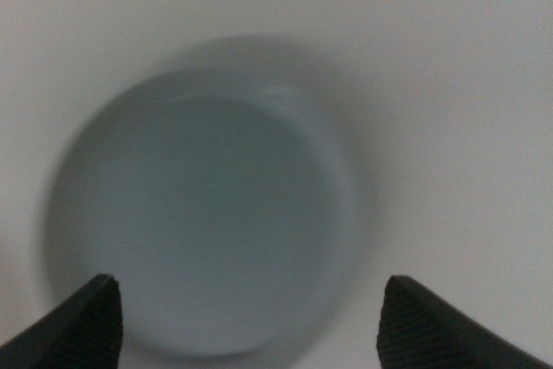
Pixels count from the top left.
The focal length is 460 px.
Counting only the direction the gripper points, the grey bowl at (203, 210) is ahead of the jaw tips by 16.3 cm.
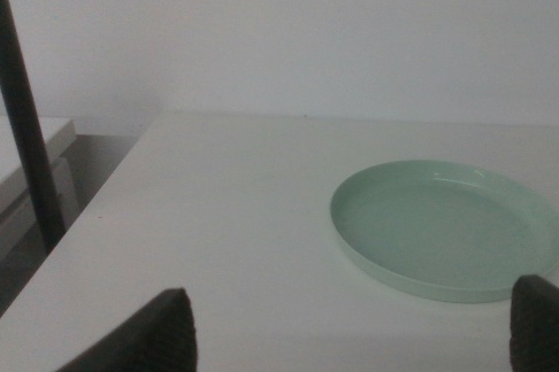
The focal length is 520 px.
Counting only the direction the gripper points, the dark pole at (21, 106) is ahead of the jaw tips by 26.6 cm.
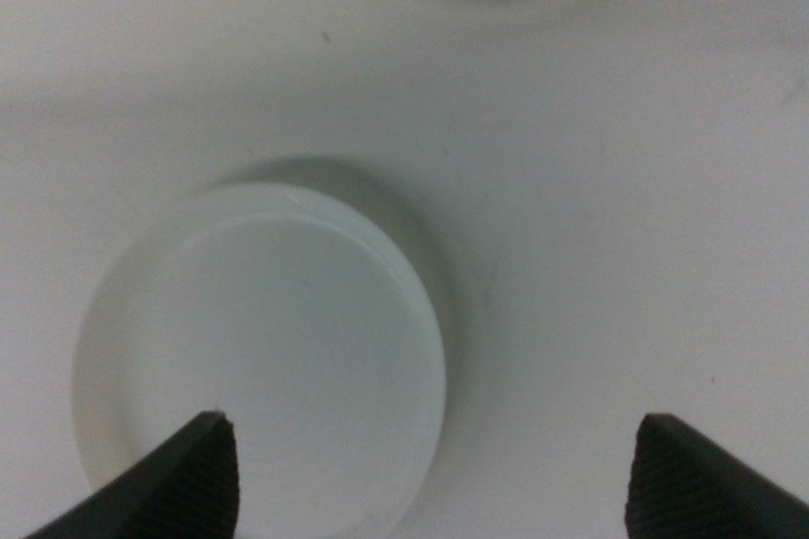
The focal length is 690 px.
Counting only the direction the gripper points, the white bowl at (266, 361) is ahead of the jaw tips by 19.1 cm.
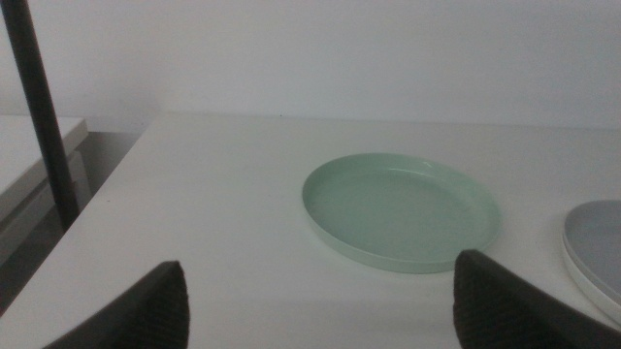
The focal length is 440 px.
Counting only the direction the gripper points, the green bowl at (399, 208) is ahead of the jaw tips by 28.9 cm.
